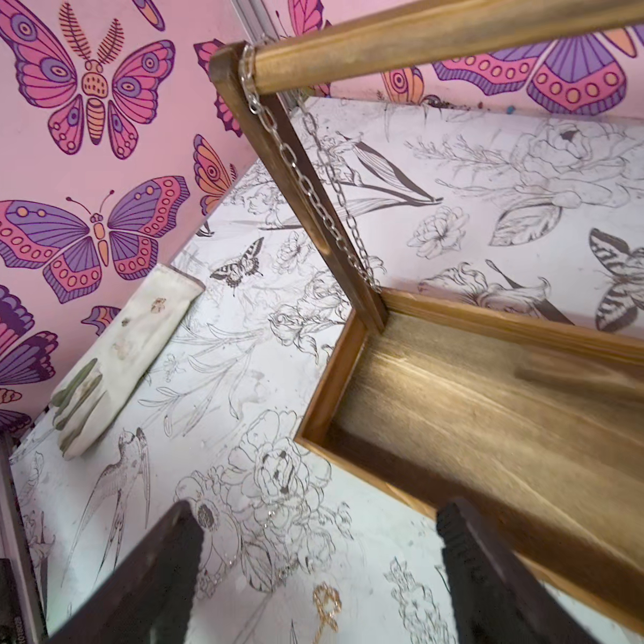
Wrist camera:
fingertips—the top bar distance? It's 142mm.
